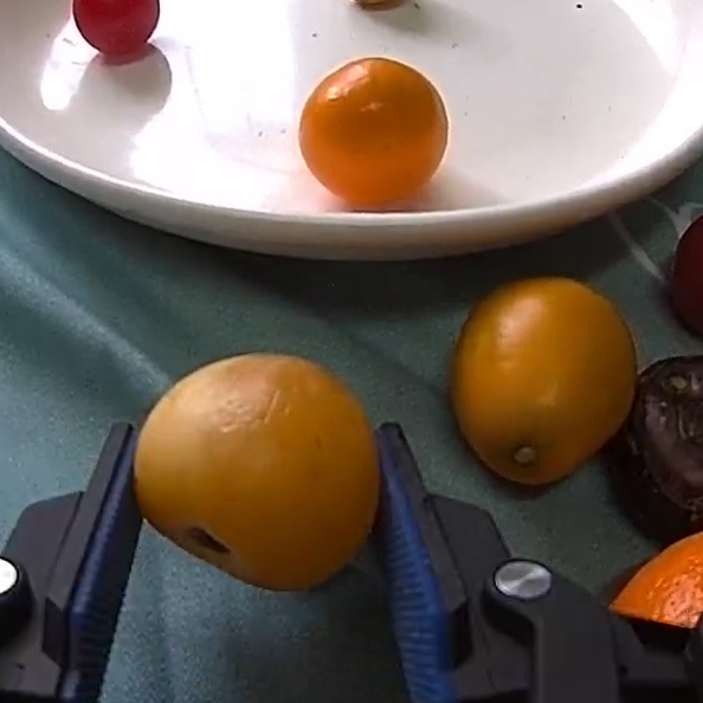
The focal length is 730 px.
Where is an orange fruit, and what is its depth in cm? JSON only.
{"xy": [255, 458], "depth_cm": 9.8}
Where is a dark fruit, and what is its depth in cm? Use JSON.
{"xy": [702, 453], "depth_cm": 11.6}
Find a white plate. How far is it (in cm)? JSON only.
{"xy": [578, 52], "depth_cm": 22.5}
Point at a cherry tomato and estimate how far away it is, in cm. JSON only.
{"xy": [117, 5], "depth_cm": 22.3}
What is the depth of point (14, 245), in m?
0.18
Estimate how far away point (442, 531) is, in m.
0.09
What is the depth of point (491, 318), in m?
0.13
